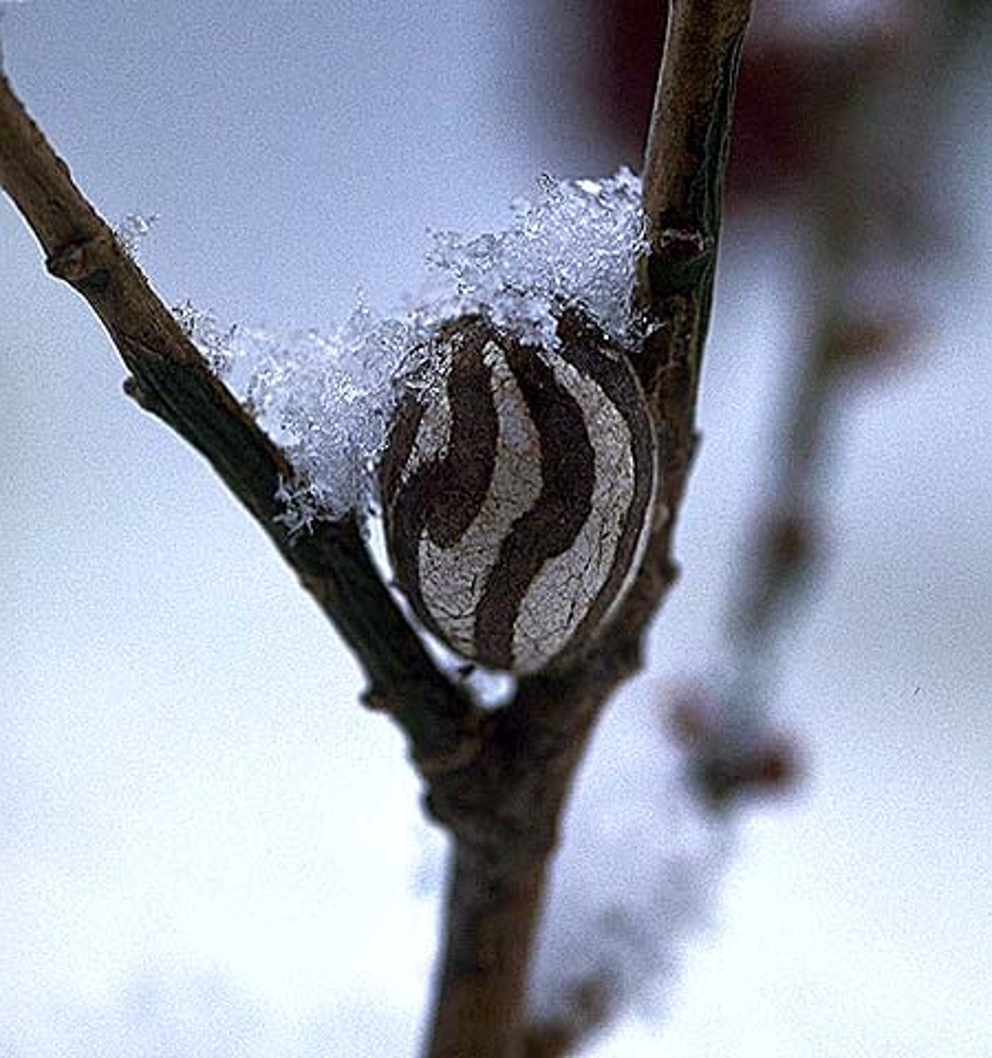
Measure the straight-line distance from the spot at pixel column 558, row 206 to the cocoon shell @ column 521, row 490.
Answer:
They're about 1 cm apart.
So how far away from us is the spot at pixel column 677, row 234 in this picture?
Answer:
Maybe 8 cm.
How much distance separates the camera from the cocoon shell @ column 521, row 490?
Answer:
Looks like 8 cm.
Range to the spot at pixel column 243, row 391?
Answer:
Roughly 8 cm from the viewpoint.
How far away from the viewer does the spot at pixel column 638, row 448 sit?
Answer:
About 8 cm from the camera.
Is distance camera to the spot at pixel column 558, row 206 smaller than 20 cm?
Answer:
Yes
